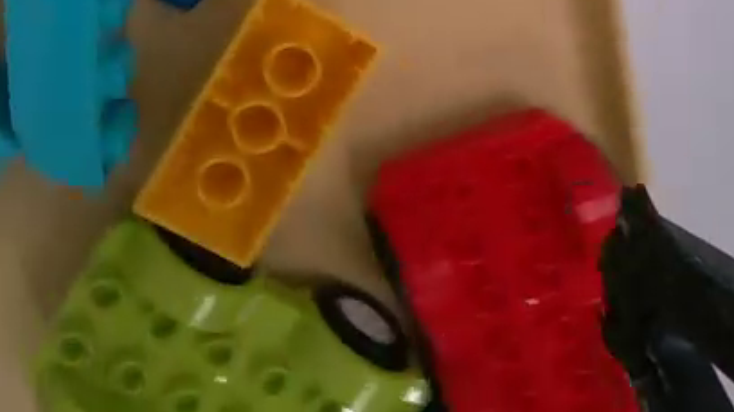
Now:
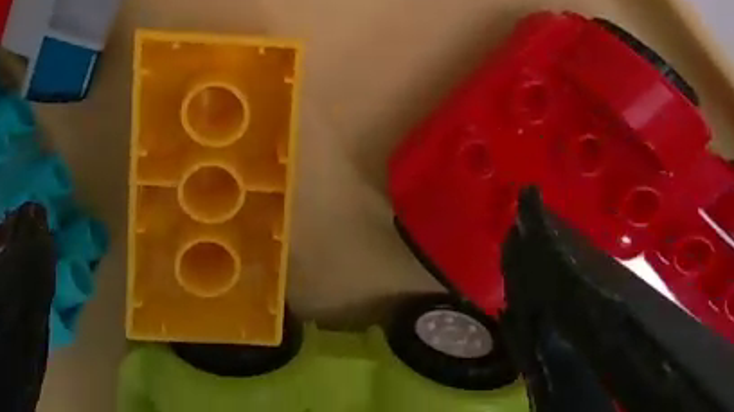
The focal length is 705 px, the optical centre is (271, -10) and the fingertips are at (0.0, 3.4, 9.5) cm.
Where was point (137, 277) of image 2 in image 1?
[167, 167]
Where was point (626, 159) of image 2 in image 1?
[559, 241]
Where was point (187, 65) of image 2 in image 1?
[289, 24]
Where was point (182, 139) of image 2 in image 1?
[255, 77]
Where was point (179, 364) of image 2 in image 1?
[161, 247]
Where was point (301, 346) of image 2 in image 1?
[253, 278]
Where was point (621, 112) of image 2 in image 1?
[574, 205]
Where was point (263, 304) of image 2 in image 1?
[249, 231]
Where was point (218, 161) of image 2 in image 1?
[274, 106]
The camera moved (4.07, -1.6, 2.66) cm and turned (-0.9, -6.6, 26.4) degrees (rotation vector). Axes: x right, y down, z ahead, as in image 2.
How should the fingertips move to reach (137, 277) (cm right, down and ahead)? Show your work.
Same point in image 1: (167, 167)
Lens distortion: small
With the camera's turn undone = (167, 167) rotated by (0.9, 6.6, -26.4) degrees = (332, 164)
Disparity in x = 332 - 137 = 195 px
Pixels from centre = 332 - 271 = 61 px
Depth = (focal length * move right - pixels from centre * move ahead) / disparity = (705 * 4.07 - 61 * 2.66) / 195 = (2869.35 - 162.26) / 195 = 2707.09 / 195 = 13.9 cm
Right of the camera = (x - centre x) * depth / focal length = (137 - 271) * 13.9 / 705 = -2.6 cm
Down from the camera = (y - centre y) * depth / focal length = (277 - (-10)) * 13.9 / 705 = 5.7 cm
Offset = (right, down, depth) - fingertips = (-2.6, 5.7, 13.9) - (0.0, 3.4, 9.5) = (-2.6, 2.3, 4.4) cm
Between the fingers? no
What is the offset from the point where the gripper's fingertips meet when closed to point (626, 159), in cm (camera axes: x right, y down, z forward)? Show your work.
Same point in image 1: (559, 241)
Lens distortion: small
With the camera's turn undone = (559, 241) rotated by (0.9, 6.6, -26.4) degrees = (741, 62)
Disparity in x = 741 - 626 = 115 px
Pixels from centre = 741 - 271 = 470 px
Depth = (focal length * move right - pixels from centre * move ahead) / disparity = (705 * 4.07 - 470 * 2.66) / 115 = (2869.35 - 1250.2) / 115 = 1619.15 / 115 = 14.1 cm
Right of the camera = (x - centre x) * depth / focal length = (626 - 271) * 14.1 / 705 = 7.1 cm
Down from the camera = (y - centre y) * depth / focal length = (159 - (-10)) * 14.1 / 705 = 3.4 cm
Offset = (right, down, depth) - fingertips = (7.1, 3.4, 14.1) - (0.0, 3.4, 9.5) = (7.1, 0.0, 4.6) cm
Between the fingers? no
